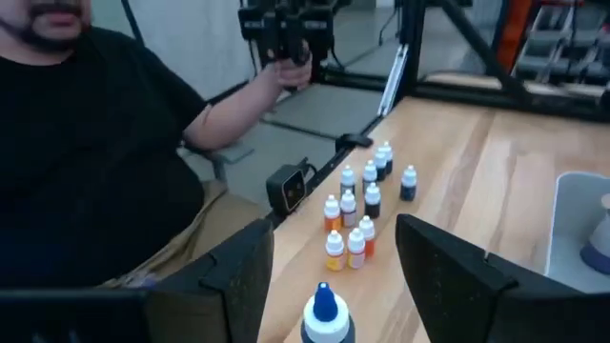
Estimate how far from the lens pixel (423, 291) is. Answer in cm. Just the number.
8.7
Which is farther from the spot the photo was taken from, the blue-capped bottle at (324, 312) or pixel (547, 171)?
pixel (547, 171)
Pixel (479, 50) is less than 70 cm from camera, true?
yes
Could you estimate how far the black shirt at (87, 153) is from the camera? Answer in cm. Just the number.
52.3
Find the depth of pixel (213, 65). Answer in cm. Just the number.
218.9
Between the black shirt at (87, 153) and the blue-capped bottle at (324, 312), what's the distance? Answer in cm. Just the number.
52.9
